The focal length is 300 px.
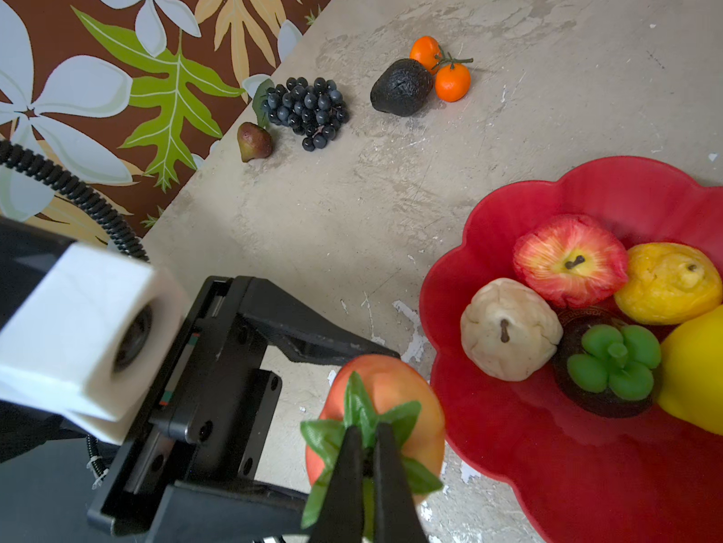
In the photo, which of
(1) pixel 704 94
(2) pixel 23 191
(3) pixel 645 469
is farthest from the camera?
(2) pixel 23 191

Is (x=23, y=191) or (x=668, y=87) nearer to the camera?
(x=668, y=87)

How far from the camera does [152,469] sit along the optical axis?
0.12m

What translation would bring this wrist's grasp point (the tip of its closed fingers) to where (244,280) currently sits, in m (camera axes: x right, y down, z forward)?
(-0.058, -0.046, 0.058)

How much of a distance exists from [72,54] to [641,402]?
2.316 ft

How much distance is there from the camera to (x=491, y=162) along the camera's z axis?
0.33 meters

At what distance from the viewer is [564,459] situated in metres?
0.21

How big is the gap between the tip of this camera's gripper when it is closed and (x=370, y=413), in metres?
0.01

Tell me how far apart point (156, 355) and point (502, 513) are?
260 mm

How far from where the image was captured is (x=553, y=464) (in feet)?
0.69

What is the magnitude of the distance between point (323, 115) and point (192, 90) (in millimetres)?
291

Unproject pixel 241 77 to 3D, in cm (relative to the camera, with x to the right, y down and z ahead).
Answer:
(-23.1, -35.1, 58.9)

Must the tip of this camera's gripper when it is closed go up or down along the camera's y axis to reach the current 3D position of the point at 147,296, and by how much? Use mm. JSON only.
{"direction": "up", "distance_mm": 45}

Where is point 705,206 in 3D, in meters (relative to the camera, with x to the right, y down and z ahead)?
(0.239, -0.043, 0.209)

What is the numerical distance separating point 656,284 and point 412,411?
0.20 metres

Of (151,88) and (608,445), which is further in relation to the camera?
(151,88)

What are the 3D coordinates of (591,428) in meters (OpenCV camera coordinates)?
(0.168, 0.107, 0.221)

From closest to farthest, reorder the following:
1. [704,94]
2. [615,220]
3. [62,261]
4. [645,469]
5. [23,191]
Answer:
1. [62,261]
2. [645,469]
3. [615,220]
4. [704,94]
5. [23,191]

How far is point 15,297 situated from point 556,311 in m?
0.27

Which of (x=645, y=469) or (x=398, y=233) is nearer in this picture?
(x=645, y=469)

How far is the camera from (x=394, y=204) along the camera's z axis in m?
0.36

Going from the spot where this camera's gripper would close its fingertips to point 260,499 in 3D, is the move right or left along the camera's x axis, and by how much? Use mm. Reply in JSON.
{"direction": "left", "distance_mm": 37}

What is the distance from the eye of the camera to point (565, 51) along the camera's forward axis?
0.35 meters

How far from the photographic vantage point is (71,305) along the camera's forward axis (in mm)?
65

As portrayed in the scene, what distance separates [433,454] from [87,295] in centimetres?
10.7

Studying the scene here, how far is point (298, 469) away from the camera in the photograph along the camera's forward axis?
0.29m

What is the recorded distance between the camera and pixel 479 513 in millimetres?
231
